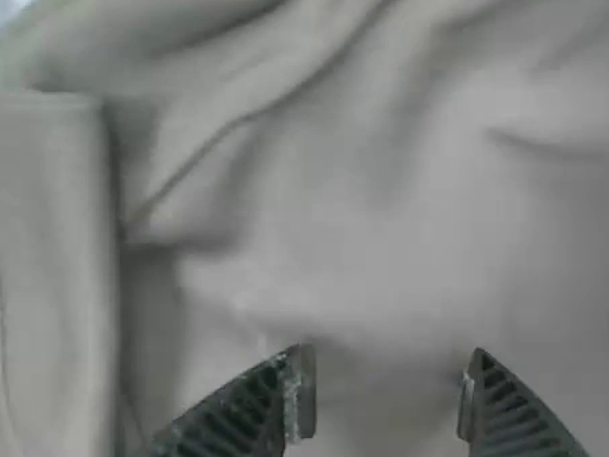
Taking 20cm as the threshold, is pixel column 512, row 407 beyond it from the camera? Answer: No.
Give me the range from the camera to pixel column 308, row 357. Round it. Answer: 13cm.
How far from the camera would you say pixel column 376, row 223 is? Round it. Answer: 13cm.
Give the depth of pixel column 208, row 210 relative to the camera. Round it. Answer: 13cm.
